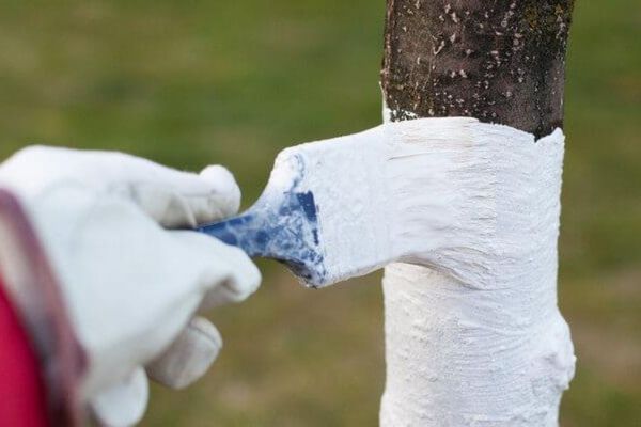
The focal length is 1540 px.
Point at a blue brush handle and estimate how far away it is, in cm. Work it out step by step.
Position in the image: (278, 233)
Edges: (197, 228), (319, 246)
Apparent span = sqrt((319 - 197)^2 + (246 - 228)^2) = 123 px
Actual span: about 6.0 cm
Distance = focal length * actual span / apparent span = 1540 * 6.0 / 123 = 75.1 cm
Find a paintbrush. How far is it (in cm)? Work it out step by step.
Position in the image: (362, 199)
Edges: (200, 231), (495, 126)
Apparent span = sqrt((495 - 200)^2 + (231 - 126)^2) = 313 px
Actual span: about 15.8 cm
Distance = focal length * actual span / apparent span = 1540 * 15.8 / 313 = 77.7 cm
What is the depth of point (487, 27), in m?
0.793
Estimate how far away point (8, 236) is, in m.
0.636
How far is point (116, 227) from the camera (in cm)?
64.8
